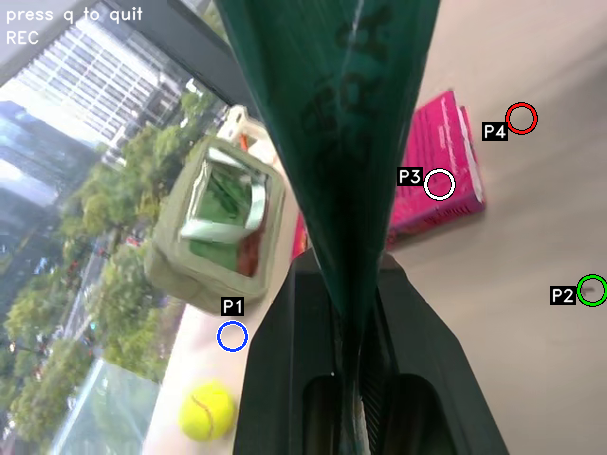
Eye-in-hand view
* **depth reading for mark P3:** 340 millimetres
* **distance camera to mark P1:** 509 millimetres
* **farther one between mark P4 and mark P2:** Mark P4
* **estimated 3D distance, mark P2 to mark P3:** 147 millimetres
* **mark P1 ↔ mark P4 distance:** 420 millimetres
